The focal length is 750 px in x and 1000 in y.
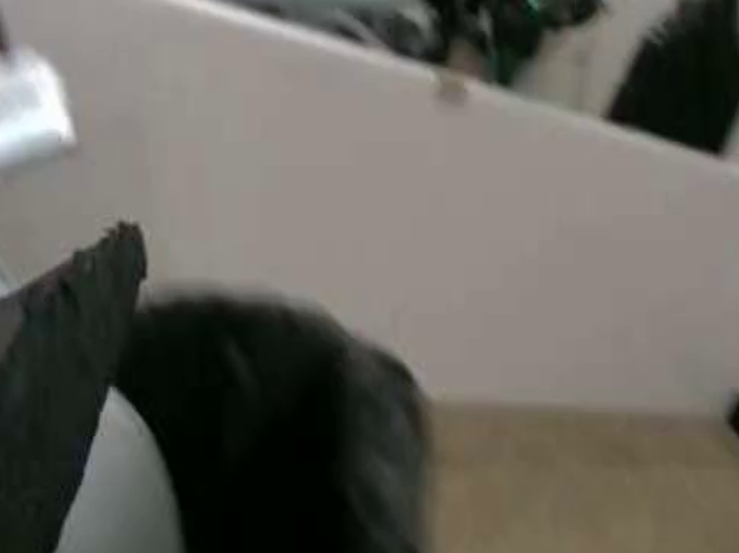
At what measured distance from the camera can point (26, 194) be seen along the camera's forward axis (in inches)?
33.45

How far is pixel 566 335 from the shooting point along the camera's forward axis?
1288 mm

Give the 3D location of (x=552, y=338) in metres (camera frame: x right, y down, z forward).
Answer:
(0.314, 0.079, 1.278)

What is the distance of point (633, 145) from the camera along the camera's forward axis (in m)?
1.168

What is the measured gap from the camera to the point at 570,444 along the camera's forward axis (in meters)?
1.298

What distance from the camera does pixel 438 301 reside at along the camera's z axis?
1.146 meters

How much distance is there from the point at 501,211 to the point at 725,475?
67.5cm

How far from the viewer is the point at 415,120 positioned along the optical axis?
1002 mm

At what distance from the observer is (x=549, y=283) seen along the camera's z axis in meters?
1.222

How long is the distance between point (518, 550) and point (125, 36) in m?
0.727

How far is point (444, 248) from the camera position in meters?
1.109

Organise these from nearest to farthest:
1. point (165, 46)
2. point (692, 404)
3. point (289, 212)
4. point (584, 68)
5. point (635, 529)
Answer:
point (165, 46) → point (289, 212) → point (635, 529) → point (692, 404) → point (584, 68)

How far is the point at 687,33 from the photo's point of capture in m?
1.754

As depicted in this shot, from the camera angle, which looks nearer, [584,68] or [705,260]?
[705,260]

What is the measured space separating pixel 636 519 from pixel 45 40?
1011 mm

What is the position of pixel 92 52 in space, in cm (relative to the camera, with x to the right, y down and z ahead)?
(-30.0, -18.2, 81.8)

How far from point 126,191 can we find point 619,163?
74.2 centimetres

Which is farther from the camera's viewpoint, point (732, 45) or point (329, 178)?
point (732, 45)

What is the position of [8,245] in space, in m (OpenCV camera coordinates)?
(-0.409, -0.027, 0.861)

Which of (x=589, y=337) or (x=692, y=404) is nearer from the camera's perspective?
(x=589, y=337)

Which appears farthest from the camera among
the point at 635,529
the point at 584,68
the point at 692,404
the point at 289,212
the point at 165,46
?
the point at 584,68

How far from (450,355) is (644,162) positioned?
15.38 inches

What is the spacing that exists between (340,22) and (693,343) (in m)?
0.817
